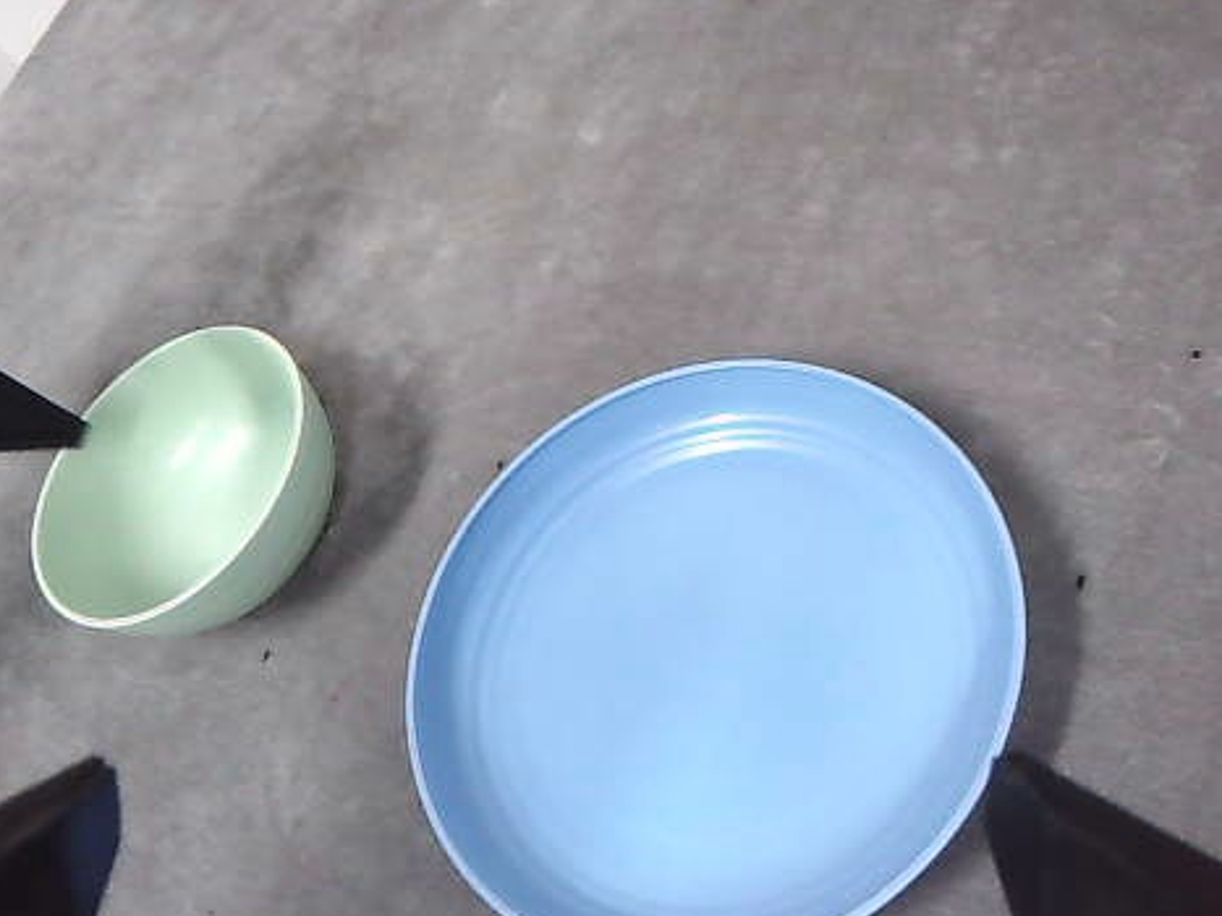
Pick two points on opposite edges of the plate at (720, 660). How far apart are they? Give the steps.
Physical size: about 19.0 cm
Edge pixels: (409, 667), (1021, 667)
Apparent size = 1021 - 409 = 612 px
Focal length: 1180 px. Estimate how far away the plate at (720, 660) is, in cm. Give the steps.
Distance = focal length * physical size / apparent size = 1180 * 19.0 / 612 = 36.6 cm
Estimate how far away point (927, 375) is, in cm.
39.4
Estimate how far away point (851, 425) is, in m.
0.379
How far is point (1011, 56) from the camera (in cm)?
43.8
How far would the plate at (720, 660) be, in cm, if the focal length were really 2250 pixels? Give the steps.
Distance = focal length * physical size / apparent size = 2250 * 19.0 / 612 = 69.9 cm
